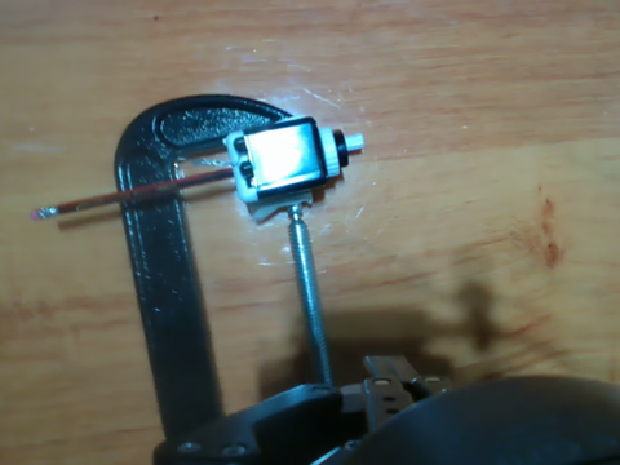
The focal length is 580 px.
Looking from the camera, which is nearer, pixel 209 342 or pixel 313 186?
pixel 313 186

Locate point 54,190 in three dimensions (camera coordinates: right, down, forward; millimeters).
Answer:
(-193, -32, 436)

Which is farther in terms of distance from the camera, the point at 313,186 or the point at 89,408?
the point at 89,408

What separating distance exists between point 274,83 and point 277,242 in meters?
0.120

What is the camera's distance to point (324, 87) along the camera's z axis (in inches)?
17.34

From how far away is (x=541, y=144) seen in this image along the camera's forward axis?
445mm

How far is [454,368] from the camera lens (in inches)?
17.59

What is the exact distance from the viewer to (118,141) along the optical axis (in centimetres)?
43.7

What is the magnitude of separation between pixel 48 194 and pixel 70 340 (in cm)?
11.2

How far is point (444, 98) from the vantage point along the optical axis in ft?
1.453

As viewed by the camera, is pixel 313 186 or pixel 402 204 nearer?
pixel 313 186

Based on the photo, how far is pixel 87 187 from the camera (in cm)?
43.7

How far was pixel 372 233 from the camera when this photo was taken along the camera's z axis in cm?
44.3

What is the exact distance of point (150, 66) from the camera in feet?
1.433

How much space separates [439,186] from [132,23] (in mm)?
262

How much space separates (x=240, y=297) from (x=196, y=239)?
55mm

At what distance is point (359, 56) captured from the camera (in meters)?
0.441

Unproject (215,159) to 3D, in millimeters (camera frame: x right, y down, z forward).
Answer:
(-71, -55, 435)

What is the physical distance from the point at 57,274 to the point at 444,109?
1.041 ft

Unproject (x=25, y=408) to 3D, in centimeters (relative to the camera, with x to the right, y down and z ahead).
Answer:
(-21.6, 13.4, 43.6)

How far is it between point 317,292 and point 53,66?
26.1 cm
